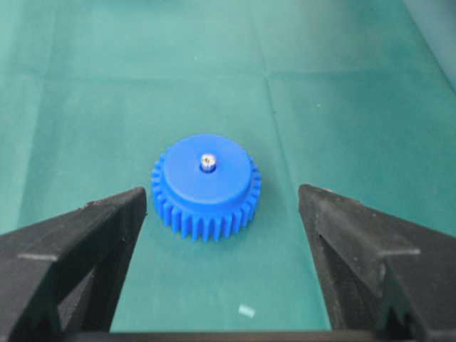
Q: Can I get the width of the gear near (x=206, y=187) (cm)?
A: The gear near (x=206, y=187): about 8.8cm.
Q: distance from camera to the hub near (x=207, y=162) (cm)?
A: The depth is 36.4cm.
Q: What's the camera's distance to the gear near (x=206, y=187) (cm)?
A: Around 35.6cm.
